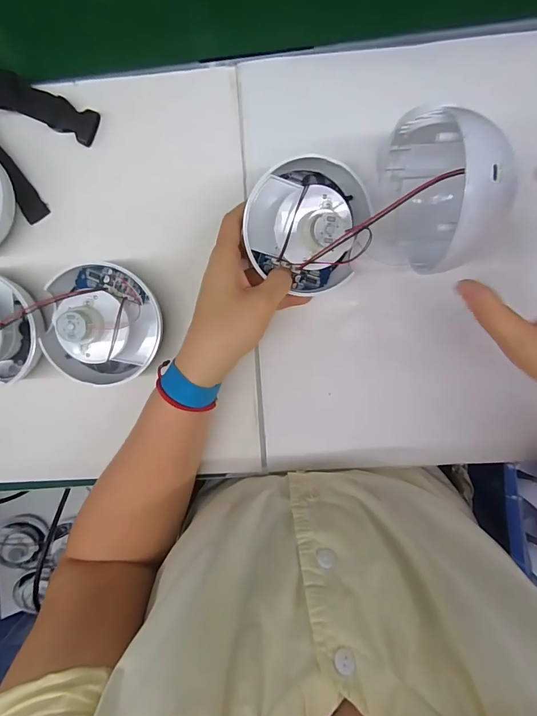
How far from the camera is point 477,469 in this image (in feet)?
1.88

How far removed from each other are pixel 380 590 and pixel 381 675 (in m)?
0.04

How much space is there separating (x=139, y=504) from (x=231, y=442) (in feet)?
0.34

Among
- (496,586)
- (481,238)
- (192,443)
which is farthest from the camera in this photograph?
(192,443)

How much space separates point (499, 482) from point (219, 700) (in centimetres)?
50.3

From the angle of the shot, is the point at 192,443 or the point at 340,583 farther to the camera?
the point at 192,443

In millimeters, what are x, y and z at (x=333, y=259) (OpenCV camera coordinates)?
(55, -82, 321)

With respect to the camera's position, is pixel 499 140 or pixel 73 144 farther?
pixel 73 144

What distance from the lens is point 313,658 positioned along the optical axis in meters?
0.20

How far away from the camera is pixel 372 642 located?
20.9cm

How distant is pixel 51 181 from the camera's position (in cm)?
36.0

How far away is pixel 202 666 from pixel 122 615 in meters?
0.11

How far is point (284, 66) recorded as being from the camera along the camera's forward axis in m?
0.34

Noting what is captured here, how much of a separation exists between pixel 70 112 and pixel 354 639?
45.6cm

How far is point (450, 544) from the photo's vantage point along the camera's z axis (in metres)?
0.25

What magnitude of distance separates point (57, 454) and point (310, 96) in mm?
470

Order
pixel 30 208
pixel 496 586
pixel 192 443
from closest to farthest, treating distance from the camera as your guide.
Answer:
1. pixel 496 586
2. pixel 192 443
3. pixel 30 208

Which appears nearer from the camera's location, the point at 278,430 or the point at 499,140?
the point at 499,140

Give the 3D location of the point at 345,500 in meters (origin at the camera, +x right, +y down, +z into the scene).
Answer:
(0.058, 0.107, 0.289)

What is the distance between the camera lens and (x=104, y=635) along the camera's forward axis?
25.7 cm

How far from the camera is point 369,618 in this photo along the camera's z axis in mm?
216

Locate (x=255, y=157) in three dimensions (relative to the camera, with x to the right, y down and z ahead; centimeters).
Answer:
(-1.2, -18.1, 34.8)

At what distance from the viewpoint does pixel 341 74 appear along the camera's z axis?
34.2 centimetres
